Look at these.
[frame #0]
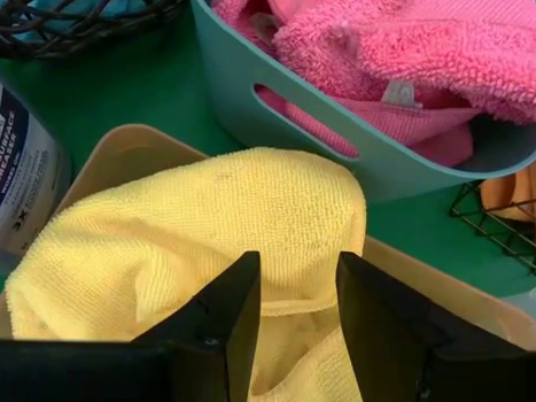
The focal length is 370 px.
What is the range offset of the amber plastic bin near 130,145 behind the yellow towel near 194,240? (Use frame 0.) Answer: Subtracting the depth of the yellow towel near 194,240 from that of the amber plastic bin near 130,145 gives 2.8 inches.
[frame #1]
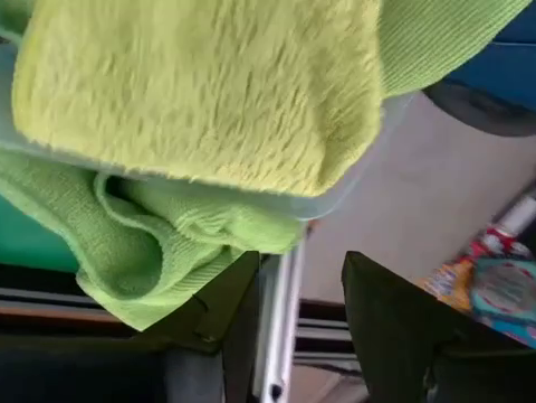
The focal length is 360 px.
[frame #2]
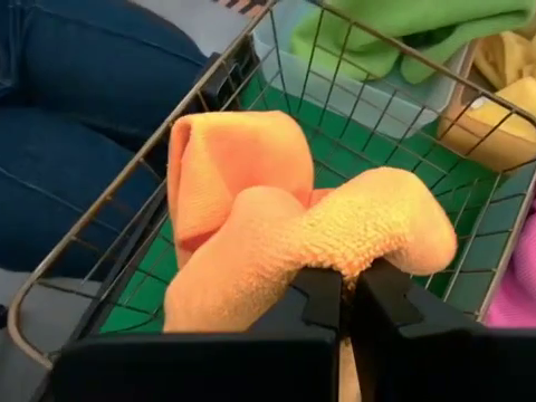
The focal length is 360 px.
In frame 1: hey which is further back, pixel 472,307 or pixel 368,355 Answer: Between pixel 472,307 and pixel 368,355, the greater distance from the camera belongs to pixel 472,307.
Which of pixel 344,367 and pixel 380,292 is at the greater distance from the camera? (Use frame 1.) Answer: Between pixel 344,367 and pixel 380,292, the greater distance from the camera belongs to pixel 344,367.
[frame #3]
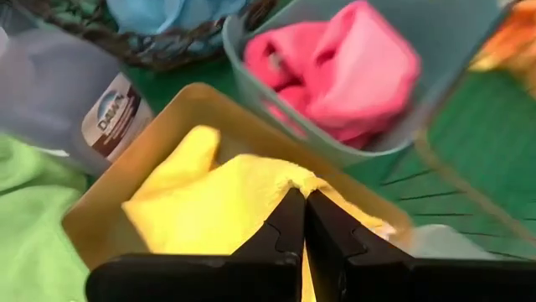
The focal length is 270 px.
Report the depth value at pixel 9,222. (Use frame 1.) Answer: Measured from the camera, pixel 9,222 is 8.8 inches away.
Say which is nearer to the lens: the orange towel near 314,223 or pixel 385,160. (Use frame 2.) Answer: Comparing the orange towel near 314,223 and pixel 385,160, the smaller distance from the camera belongs to the orange towel near 314,223.
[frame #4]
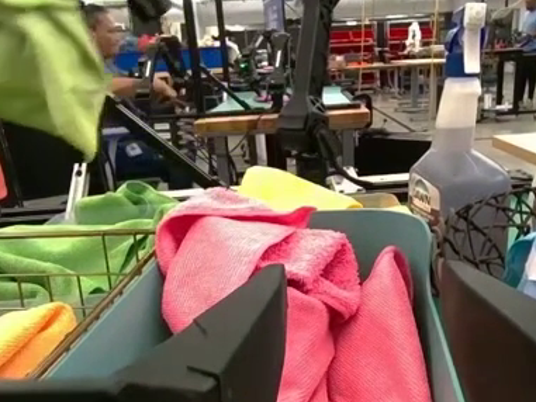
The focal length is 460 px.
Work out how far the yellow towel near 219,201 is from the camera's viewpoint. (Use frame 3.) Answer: From the lens, the yellow towel near 219,201 is about 10.0 inches away.
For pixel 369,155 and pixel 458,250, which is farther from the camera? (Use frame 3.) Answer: Of pixel 369,155 and pixel 458,250, the more remote from the camera is pixel 458,250.
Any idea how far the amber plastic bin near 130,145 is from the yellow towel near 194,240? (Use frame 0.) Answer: Between the amber plastic bin near 130,145 and the yellow towel near 194,240, the distance is 4.0 inches.
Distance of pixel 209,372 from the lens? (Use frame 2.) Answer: The camera is separated from pixel 209,372 by 1.4 inches.
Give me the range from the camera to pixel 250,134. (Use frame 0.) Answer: As far as I can tell, pixel 250,134 is 9.4 inches from the camera.
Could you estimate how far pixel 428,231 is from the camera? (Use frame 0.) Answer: The distance between the lens and pixel 428,231 is 11.2 inches.
